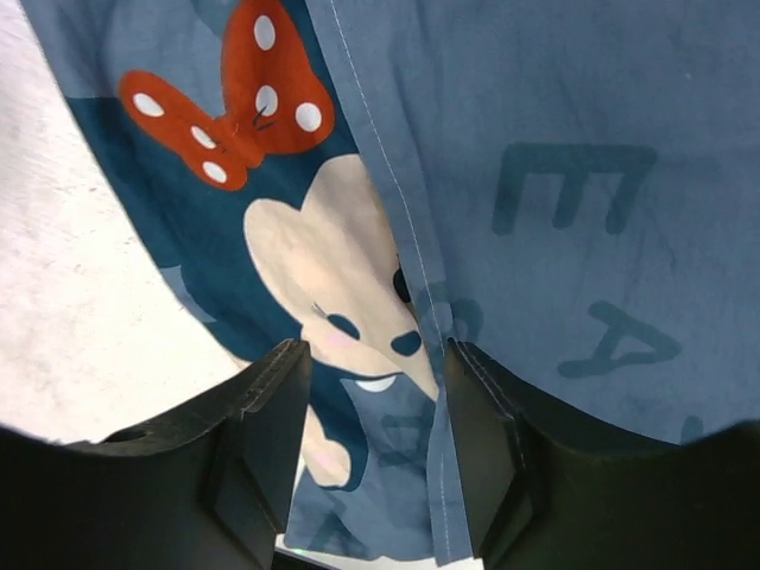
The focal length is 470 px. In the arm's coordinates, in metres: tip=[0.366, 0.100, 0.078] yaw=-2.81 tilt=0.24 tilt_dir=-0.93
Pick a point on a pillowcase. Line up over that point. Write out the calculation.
Pillowcase: pixel (570, 144)
Going straight down, the gripper lands at: (379, 253)
Error right in the picture ≈ 0.070 m
Error up in the picture ≈ 0.043 m
Picture right, in the arm's axes = (cos(yaw), sin(yaw)) = (cos(-2.81), sin(-2.81)) = (-0.946, -0.326)
Picture up, in the arm's axes = (-sin(yaw), cos(yaw)) = (0.326, -0.946)
Move = error right × picture right + error up × picture up = 0.070 × (-0.946, -0.326) + 0.043 × (0.326, -0.946) = (-0.052, -0.063) m
Goal = tip + move = (0.366, 0.100) + (-0.052, -0.063) = (0.314, 0.037) m
Distance to move = √((-0.052)² + (-0.063)²) = 0.082 m
Lined up before moving (within 0.02 m)? 0.082 ≥ 0.02, so no
